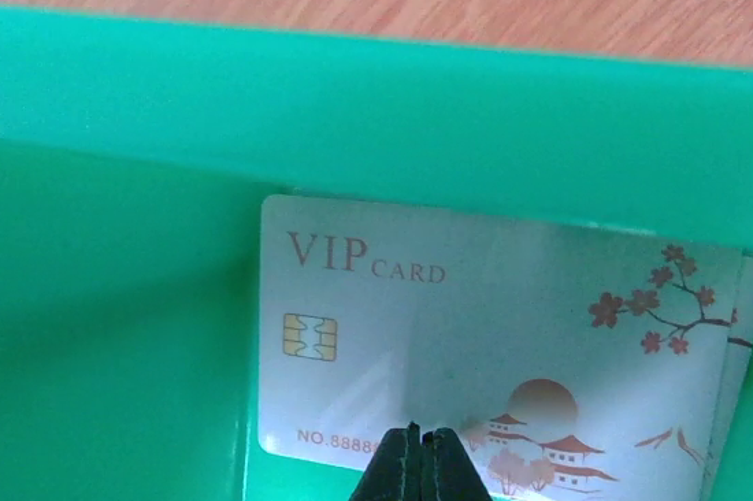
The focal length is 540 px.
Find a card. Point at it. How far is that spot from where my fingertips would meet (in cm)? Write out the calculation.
Where the fingertips would meet: pixel (419, 456), depth ≈ 9.5 cm
Card: pixel (567, 345), depth ≈ 9.8 cm
Ahead = object depth - fingertip depth = 9.8 - 9.5 = 0.3 cm
Right of the fingertips ≈ 2.7 cm
Down from the fingertips ≈ -1.9 cm
Distance = √(ahead² + right² + down²) = √(0.3² + 2.7² + (-1.9)²) = 3.3 cm
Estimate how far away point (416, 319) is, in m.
0.101
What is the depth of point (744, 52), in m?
0.098
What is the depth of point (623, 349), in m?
0.096
